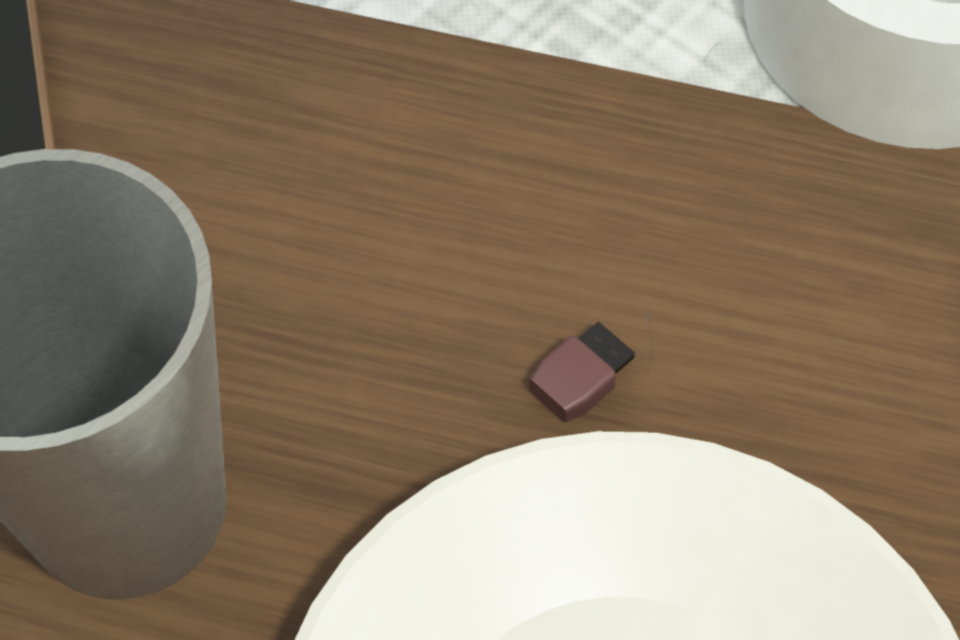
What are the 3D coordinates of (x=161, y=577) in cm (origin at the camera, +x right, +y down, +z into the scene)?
(-8.0, 6.5, 45.4)

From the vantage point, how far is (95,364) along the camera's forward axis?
0.460 meters

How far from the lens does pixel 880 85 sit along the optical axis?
20.08 inches

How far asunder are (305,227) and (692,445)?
135mm

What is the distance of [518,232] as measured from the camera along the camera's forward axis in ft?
1.693

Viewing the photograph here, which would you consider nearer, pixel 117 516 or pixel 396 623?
pixel 117 516

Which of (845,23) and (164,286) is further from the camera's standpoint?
(845,23)

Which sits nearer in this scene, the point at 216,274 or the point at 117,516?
the point at 117,516

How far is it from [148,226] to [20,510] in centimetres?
6.9

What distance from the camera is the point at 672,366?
1.618 feet

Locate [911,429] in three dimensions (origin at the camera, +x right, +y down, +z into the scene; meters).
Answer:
(0.116, 0.029, 0.483)

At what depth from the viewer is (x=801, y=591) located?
44.6 centimetres

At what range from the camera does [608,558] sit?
0.456 meters

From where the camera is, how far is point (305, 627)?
1.414ft

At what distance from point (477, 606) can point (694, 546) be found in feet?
0.187

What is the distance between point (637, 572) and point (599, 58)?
173mm

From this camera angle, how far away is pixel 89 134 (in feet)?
1.756

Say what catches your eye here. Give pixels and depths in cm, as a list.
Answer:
- plug (579,372): 48.1 cm
